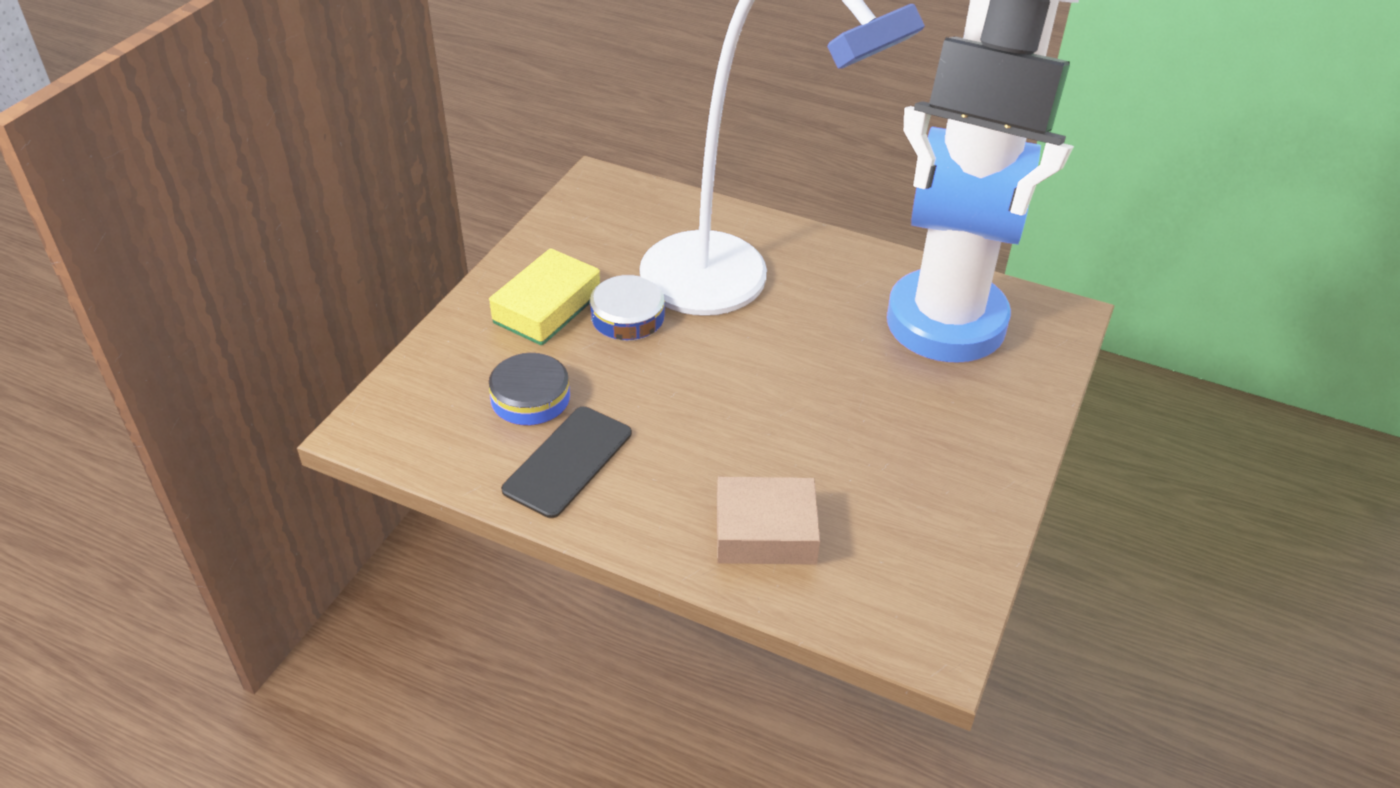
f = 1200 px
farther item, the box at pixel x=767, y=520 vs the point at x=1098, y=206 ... The point at x=1098, y=206.
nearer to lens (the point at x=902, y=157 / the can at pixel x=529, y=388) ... The can at pixel x=529, y=388.
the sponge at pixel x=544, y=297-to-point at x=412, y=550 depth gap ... 0.57 meters.
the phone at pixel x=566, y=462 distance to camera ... 1.23 meters.
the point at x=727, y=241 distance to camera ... 1.49 meters.
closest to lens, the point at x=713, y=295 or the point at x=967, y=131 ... The point at x=967, y=131.
